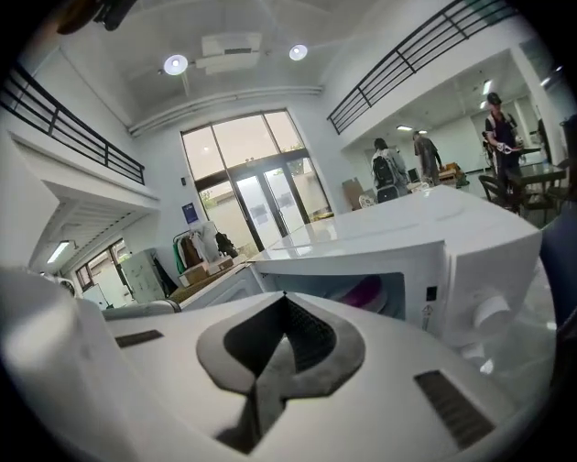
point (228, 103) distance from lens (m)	2.93
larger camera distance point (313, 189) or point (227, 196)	point (313, 189)
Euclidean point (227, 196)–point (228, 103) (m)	2.83
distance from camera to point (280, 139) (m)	3.75
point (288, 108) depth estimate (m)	3.56
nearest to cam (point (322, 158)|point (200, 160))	point (200, 160)
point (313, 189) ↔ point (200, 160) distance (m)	3.32
